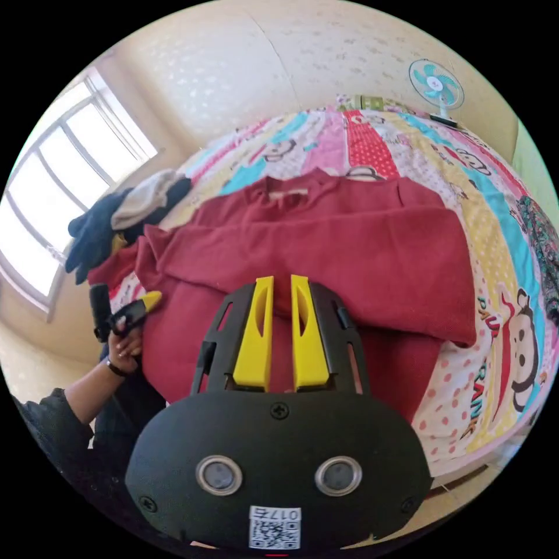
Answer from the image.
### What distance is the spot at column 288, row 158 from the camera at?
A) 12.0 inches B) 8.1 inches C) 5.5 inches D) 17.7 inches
D

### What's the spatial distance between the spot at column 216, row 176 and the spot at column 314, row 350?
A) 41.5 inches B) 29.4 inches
B

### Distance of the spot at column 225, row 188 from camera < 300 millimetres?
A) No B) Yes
A

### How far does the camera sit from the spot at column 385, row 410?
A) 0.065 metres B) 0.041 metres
B

